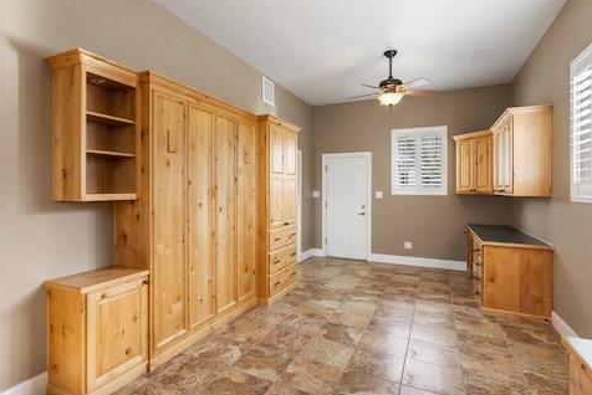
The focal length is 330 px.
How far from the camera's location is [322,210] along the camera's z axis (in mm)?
6964

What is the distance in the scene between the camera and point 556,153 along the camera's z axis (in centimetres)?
355

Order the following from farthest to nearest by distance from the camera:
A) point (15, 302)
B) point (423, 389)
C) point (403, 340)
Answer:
point (403, 340)
point (423, 389)
point (15, 302)

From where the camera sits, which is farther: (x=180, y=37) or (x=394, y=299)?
(x=394, y=299)

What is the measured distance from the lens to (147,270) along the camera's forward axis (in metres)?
2.52

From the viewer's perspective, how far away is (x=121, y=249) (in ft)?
8.63

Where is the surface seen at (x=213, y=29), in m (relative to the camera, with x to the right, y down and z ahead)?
(-0.93, -1.89, 3.59)

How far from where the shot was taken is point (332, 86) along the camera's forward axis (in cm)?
568

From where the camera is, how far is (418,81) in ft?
13.3

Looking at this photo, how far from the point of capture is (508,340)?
10.6 ft

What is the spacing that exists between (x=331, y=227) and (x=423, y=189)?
6.30ft

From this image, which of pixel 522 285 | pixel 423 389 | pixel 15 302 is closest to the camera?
pixel 15 302

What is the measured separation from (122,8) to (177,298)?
2550 millimetres

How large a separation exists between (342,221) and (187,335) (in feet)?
14.5

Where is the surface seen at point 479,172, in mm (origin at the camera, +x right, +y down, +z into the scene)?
(2842, -404, 5334)

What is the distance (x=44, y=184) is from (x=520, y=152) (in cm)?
456

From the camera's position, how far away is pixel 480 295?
13.4 feet

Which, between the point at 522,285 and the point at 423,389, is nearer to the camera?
the point at 423,389

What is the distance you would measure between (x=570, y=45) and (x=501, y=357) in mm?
2896

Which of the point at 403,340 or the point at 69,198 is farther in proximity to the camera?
the point at 403,340

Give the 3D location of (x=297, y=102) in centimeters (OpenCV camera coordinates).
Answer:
(2, -184, 632)

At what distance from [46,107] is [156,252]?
1.29 m

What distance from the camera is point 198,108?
3.04 m
